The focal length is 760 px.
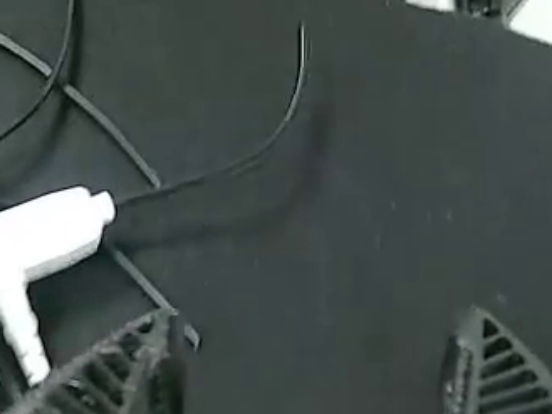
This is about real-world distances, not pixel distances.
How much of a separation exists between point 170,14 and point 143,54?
0.086 ft

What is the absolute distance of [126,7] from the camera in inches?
13.48

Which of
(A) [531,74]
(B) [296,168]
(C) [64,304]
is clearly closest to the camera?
(C) [64,304]

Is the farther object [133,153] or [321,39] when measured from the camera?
[321,39]

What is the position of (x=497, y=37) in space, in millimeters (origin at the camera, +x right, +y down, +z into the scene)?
(108, -83, 379)

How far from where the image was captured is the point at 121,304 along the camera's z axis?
284mm

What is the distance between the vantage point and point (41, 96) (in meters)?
0.311

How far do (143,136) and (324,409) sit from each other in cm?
13.2

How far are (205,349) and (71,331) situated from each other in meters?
0.050

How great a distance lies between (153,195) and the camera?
0.298 metres

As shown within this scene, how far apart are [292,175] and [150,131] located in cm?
6.3

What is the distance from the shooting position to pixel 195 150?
1.044 feet

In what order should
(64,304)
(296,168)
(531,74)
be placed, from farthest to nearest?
(531,74) → (296,168) → (64,304)

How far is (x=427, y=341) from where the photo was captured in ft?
0.991

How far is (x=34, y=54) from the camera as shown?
32.1 centimetres

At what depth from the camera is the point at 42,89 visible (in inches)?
12.39

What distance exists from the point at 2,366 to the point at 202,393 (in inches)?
2.80

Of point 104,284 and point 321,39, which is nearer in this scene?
point 104,284

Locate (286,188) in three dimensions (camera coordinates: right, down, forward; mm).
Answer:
(4, -8, 319)

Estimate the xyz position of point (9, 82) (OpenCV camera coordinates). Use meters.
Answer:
(-0.111, -0.052, 0.314)

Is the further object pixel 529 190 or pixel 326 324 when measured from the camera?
pixel 529 190

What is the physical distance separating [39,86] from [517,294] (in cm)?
21.7

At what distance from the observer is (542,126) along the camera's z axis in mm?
360
